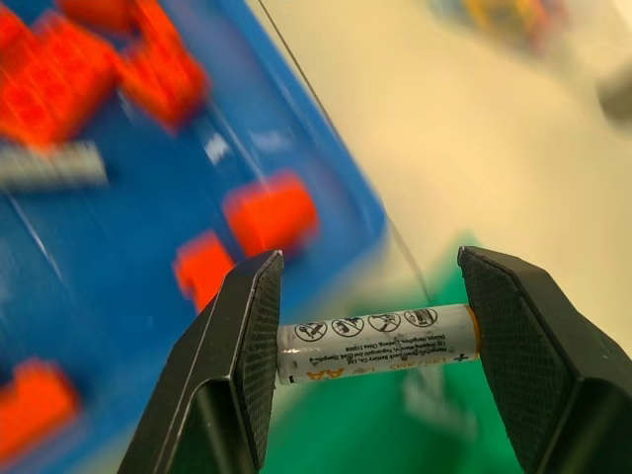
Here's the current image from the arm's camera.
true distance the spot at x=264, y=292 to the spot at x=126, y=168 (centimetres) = 14.0
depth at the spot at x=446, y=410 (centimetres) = 19.0
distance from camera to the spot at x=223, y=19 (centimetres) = 23.4
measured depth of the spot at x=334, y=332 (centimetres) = 9.2
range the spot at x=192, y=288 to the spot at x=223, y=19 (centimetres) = 16.6
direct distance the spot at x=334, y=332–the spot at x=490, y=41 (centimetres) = 35.1
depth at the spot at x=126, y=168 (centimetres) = 18.9
